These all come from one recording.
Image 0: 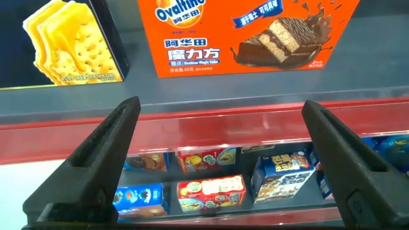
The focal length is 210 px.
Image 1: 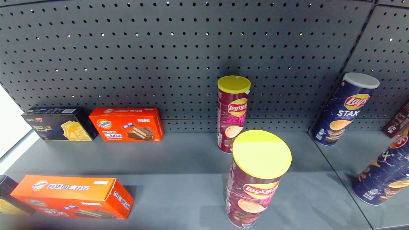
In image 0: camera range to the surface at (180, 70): 250 mm
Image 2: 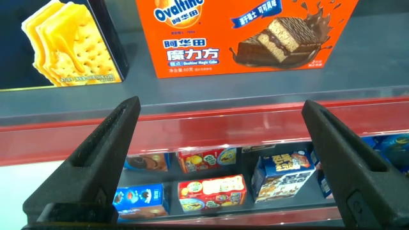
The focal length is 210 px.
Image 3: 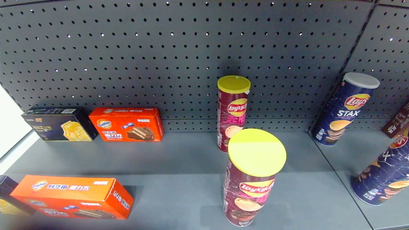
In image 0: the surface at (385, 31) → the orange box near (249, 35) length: 222 mm
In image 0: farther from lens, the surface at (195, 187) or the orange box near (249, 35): the surface at (195, 187)
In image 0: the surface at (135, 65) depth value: 268 mm
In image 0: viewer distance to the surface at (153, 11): 197 mm
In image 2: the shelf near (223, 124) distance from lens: 218 mm
